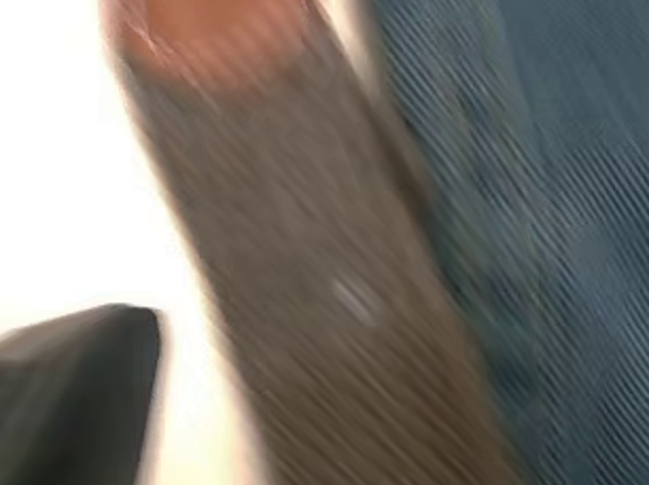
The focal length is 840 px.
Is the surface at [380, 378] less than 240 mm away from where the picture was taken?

Yes

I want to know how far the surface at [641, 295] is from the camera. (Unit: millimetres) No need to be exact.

128

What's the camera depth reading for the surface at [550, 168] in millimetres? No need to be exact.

138

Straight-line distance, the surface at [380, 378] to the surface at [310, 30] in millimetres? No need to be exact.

55

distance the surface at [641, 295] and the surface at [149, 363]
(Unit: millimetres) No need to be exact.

77

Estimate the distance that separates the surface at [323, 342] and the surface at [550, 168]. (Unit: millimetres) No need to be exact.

50

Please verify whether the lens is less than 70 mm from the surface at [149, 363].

No

